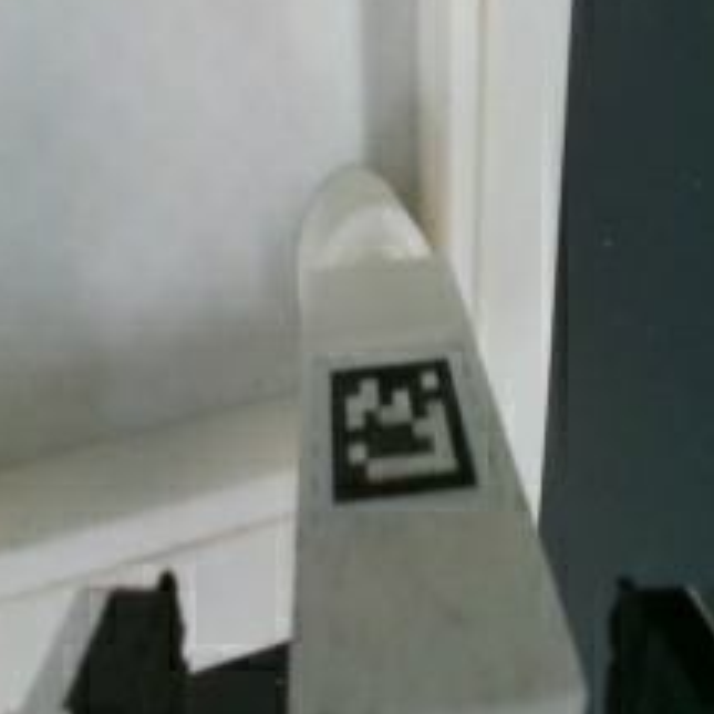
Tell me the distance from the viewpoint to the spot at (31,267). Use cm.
13.3 centimetres
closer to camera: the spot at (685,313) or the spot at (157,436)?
the spot at (157,436)
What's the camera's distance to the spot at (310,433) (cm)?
8.1 centimetres
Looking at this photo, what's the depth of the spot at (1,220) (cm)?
12.9 centimetres
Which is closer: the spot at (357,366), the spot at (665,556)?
the spot at (357,366)
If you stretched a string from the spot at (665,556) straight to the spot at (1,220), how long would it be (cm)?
22.9 centimetres
